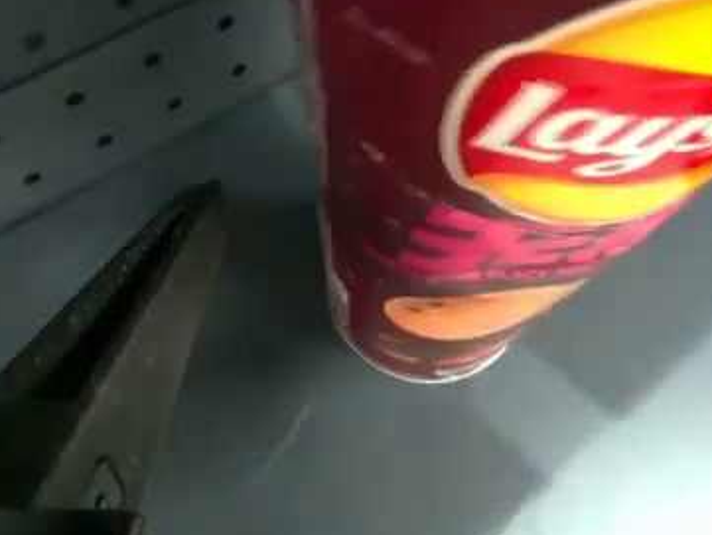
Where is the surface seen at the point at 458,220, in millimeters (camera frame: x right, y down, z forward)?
(13, -6, 80)

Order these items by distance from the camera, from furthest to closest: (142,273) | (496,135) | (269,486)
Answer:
(269,486) → (142,273) → (496,135)

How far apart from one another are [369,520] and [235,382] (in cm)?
5.8

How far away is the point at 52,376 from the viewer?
86mm

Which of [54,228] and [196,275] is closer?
[196,275]

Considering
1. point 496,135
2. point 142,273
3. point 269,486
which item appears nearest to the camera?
point 496,135

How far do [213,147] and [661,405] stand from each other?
0.573 feet

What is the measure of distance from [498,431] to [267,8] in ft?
0.495

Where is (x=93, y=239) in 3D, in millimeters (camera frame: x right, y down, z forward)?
(-84, -9, 217)

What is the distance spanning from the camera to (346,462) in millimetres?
196

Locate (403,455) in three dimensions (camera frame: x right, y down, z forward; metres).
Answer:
(0.015, 0.057, 0.197)

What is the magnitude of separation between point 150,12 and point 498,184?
0.143 meters

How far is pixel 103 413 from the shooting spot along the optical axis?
0.084 metres

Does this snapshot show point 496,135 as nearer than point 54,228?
Yes

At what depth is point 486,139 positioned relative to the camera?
2.47 inches

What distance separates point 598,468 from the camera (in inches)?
7.80

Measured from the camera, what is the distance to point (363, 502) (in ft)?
0.633

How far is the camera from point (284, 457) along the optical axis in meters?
0.197

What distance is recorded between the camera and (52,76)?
0.178 m

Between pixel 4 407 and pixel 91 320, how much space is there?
17 mm

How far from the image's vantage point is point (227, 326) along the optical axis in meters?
0.210

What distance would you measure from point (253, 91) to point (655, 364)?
0.551ft

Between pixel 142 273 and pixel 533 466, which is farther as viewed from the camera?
pixel 533 466
